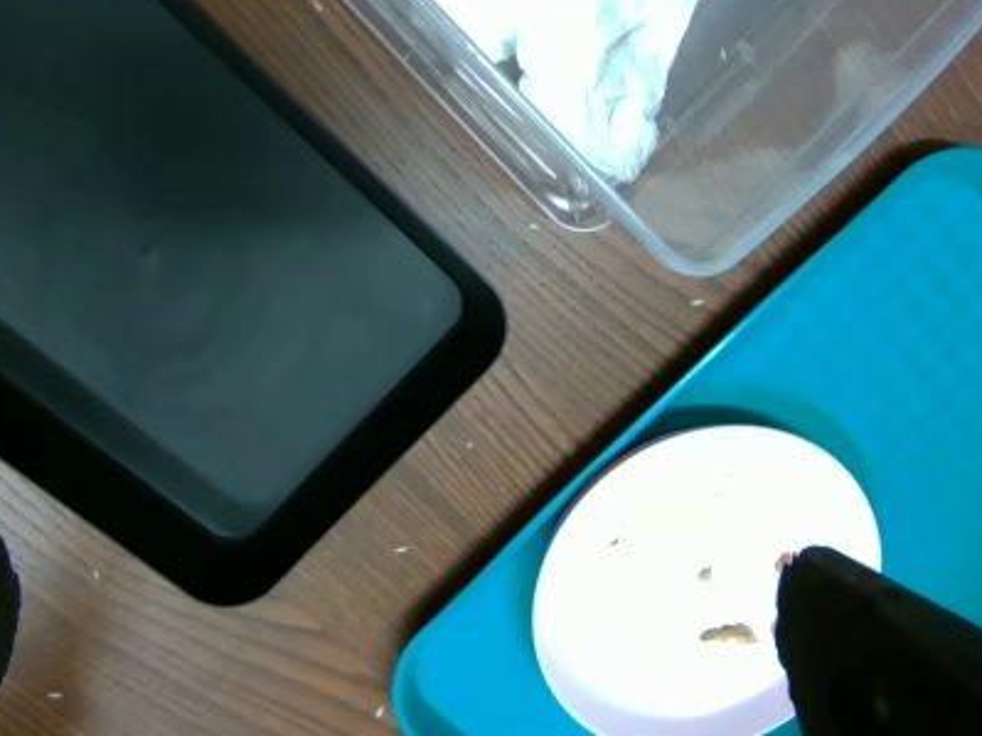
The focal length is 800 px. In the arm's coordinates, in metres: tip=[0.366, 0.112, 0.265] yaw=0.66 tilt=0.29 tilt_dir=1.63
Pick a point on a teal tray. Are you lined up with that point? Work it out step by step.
Teal tray: pixel (936, 353)
Where the gripper would land: (301, 244)
Error right in the image ~ 0.329 m
Error up in the image ~ -0.063 m
Image right, in the arm's axes = (cos(yaw), sin(yaw)) = (cos(0.66), sin(0.66)) = (0.790, 0.613)
Image up, in the arm's axes = (-sin(yaw), cos(yaw)) = (-0.613, 0.790)
Move = error right * image right + error up * image up = 0.329 * (0.790, 0.613) + (-0.063) * (-0.613, 0.790) = (0.299, 0.152) m
Target = tip + move = (0.366, 0.112) + (0.299, 0.152) = (0.665, 0.264) m
Length of the move = sqrt(0.299**2 + 0.152**2) = 0.335 m
Lined up (within 0.02 m)? 0.335 >= 0.02, so no
